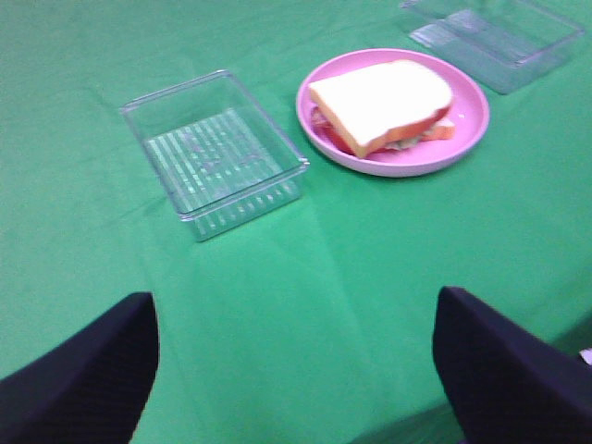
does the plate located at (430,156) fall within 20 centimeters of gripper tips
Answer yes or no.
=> no
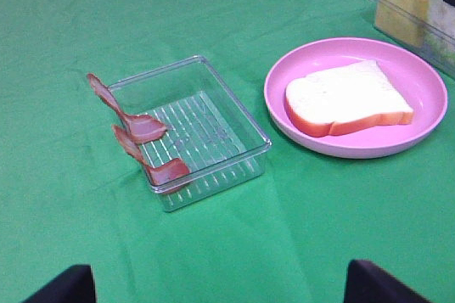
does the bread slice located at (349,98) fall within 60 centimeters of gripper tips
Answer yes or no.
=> yes
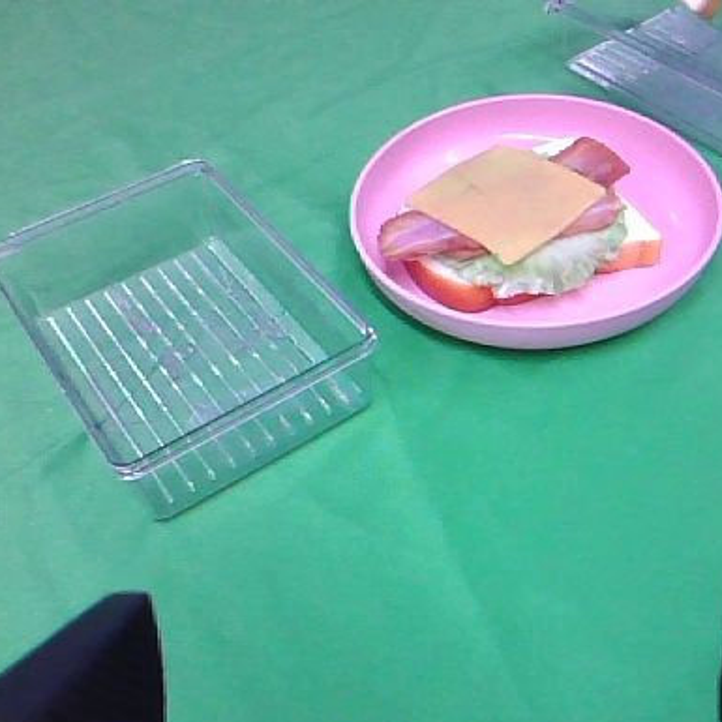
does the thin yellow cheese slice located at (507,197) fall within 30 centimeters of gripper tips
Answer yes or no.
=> no
